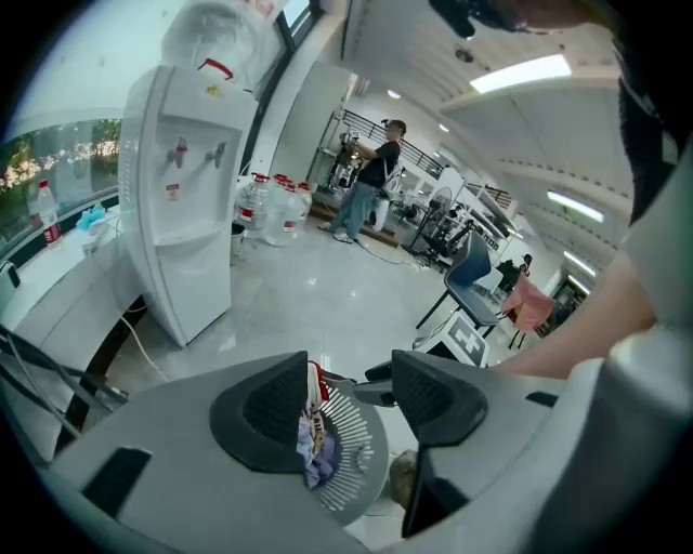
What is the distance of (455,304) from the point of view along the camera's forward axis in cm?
188.8

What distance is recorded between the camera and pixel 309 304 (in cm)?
93.2

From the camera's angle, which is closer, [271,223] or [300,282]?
[300,282]

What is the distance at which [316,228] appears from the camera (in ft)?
6.559

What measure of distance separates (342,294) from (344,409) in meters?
0.790

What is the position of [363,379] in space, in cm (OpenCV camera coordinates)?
(5.2, 48.6, 67.9)

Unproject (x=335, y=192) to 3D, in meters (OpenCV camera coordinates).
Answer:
(-0.416, -2.037, 3.738)

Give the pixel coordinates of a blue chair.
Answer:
(472, 287)

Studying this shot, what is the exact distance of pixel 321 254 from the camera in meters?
1.490

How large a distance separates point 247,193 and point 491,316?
6.416ft

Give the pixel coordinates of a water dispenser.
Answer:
[183,206]

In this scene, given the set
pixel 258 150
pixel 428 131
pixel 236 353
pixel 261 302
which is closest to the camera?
pixel 236 353

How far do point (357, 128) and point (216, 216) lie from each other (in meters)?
7.889

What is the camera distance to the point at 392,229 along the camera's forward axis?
10.228ft

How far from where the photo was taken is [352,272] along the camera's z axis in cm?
146.5

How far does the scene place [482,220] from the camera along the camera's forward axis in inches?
115.90

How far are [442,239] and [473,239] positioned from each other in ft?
7.687

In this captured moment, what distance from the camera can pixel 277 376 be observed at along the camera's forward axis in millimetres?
64

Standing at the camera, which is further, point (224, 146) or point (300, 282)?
point (300, 282)
